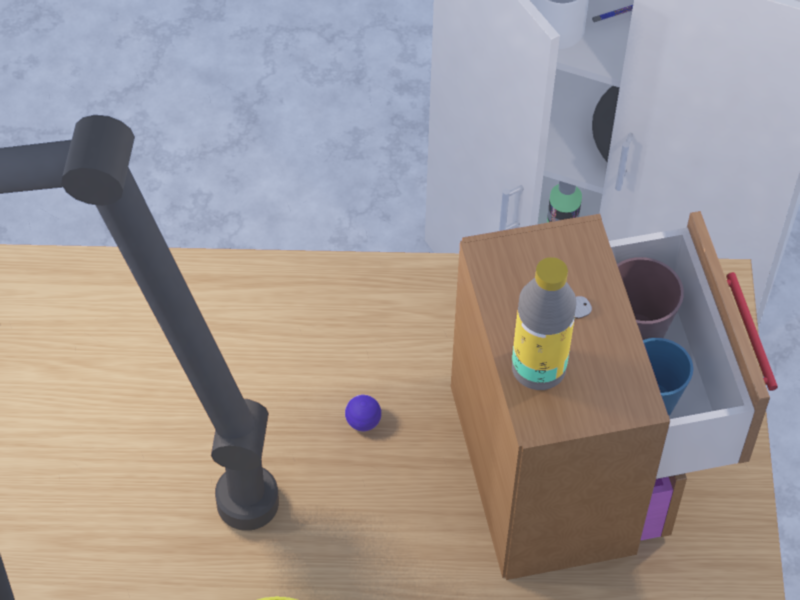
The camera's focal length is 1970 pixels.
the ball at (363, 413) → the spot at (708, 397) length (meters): 0.40
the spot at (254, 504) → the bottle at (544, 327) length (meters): 0.48
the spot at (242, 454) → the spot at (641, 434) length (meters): 0.43
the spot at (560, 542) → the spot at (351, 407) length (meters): 0.30
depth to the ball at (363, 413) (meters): 2.27
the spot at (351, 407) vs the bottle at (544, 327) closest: bottle at (544, 327)
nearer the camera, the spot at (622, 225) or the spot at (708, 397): spot at (708, 397)
